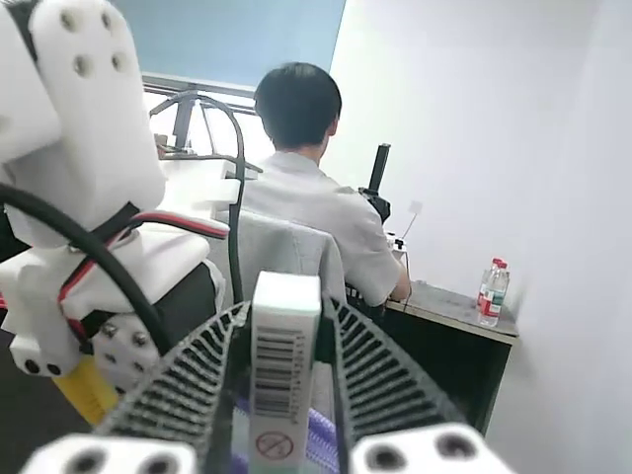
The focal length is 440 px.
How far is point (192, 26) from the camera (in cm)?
228.1
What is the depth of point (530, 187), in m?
1.752
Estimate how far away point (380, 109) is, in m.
1.946
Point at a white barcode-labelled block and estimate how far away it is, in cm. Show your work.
Pixel: (281, 375)
Edge pixels: (251, 372), (311, 373)
Span in the image = √((311 - 251)² + (373 - 372)²) = 60 px
True span ≈ 1.8 cm
Depth = focal length × true span / span in the image = 440 × 1.8 / 60 = 13.2 cm
